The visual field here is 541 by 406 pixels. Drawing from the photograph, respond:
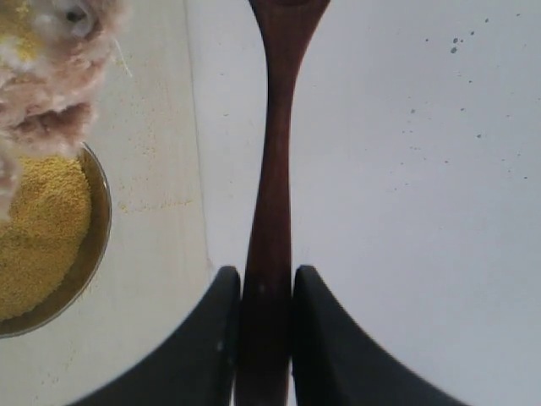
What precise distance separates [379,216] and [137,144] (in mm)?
292

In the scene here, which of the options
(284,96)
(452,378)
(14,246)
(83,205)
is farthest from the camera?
(452,378)

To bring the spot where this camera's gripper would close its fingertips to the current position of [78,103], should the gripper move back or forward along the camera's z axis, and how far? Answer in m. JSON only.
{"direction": "forward", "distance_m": 0.115}

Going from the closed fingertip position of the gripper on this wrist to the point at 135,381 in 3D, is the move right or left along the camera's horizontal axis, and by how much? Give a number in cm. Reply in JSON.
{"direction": "left", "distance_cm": 2.0}

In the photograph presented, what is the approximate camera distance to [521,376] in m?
0.463

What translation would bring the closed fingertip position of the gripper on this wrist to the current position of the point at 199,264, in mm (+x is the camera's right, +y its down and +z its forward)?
(-99, 81, 478)

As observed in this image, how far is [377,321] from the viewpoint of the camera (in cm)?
53.0

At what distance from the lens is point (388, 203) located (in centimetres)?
48.7

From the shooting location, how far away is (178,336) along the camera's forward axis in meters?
0.080

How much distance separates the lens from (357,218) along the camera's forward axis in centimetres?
50.8

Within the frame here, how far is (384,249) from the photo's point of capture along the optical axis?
503 mm

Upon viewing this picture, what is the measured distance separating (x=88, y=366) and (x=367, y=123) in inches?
15.20

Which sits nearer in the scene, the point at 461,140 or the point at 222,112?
the point at 461,140

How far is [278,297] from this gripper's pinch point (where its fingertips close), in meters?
0.018

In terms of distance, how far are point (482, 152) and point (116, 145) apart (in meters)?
0.378

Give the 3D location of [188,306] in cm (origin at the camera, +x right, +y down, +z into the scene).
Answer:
(-11.0, 16.8, 57.8)

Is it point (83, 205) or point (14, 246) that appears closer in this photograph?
point (14, 246)

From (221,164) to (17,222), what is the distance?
1.004 feet

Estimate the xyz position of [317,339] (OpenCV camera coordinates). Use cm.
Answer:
(0.9, 3.0, 8.0)

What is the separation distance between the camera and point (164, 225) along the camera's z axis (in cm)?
51.9

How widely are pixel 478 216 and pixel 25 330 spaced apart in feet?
1.394

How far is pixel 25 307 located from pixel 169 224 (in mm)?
239

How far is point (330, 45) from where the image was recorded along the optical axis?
1.544ft

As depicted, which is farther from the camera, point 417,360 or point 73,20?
point 417,360

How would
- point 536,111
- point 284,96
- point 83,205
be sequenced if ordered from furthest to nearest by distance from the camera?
1. point 536,111
2. point 83,205
3. point 284,96

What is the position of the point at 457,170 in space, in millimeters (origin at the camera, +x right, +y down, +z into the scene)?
(201, -16, 446)

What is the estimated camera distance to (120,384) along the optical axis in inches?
2.51
